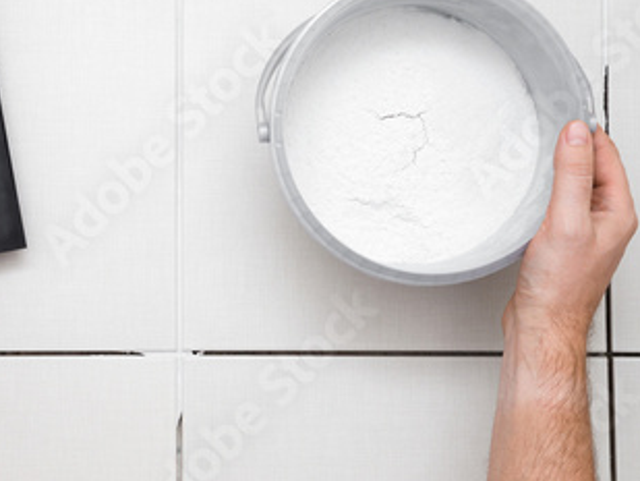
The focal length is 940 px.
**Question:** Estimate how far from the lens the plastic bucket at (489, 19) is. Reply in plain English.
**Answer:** About 629 mm.

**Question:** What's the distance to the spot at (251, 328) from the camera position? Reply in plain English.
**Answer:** Roughly 689 mm.

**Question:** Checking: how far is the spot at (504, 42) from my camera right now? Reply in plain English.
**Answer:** Looks like 640 mm.

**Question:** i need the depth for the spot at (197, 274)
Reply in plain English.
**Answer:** I'd estimate 689 mm.

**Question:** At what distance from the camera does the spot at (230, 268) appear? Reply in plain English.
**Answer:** The depth is 689 mm.

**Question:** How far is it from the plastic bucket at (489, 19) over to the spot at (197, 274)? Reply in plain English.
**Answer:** My estimate is 270 mm.

